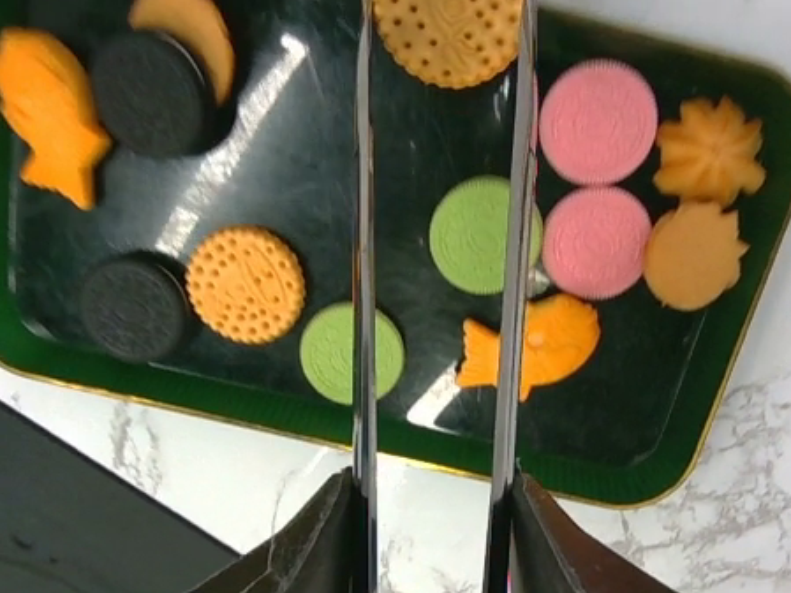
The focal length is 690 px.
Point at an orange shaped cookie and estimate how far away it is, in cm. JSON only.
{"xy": [39, 76], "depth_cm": 25.1}
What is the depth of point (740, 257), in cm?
27.4
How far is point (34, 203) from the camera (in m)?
0.28
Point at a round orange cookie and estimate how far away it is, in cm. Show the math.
Location: (245, 285)
Endpoints: (245, 227), (245, 344)
Apparent size = 344 - 227 = 117 px
Real size ≈ 4.8 cm
Depth = focal length · real size / apparent size = 690 · 4.8 / 117 = 28.3 cm
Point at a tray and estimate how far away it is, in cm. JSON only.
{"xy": [613, 435], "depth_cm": 31.0}
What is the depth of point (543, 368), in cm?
28.3
